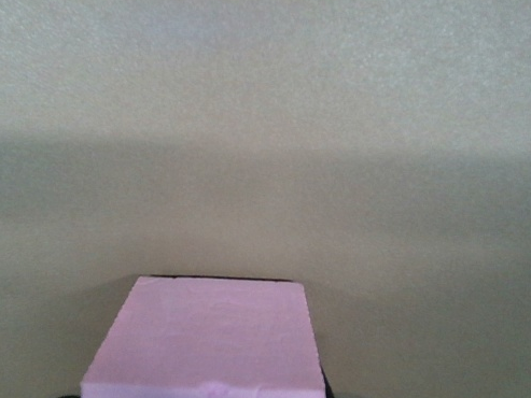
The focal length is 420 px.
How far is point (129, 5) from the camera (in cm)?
13.6
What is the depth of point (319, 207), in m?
0.15
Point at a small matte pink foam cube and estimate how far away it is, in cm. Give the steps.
Position in the image: (207, 366)
Edges: (85, 375), (321, 375)
Apparent size = 321 - 85 = 236 px
Real size ≈ 6.2 cm
Distance = focal length · real size / apparent size = 420 · 6.2 / 236 = 11.0 cm
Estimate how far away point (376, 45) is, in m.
0.14
